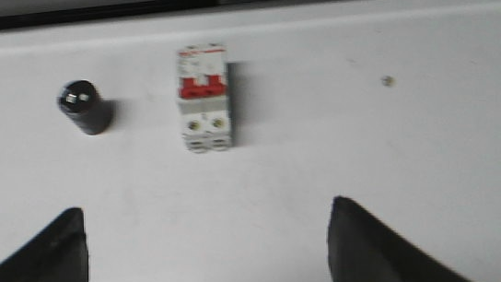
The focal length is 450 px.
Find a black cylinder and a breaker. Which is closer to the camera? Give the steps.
Black cylinder: at (80, 101), depth ≈ 34.0 cm
Breaker: at (203, 91), depth ≈ 30.5 cm
Comparison: 30.5 < 34.0
Closer: breaker
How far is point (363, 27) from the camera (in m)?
0.397
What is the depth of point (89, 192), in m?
0.359
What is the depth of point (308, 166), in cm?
35.2
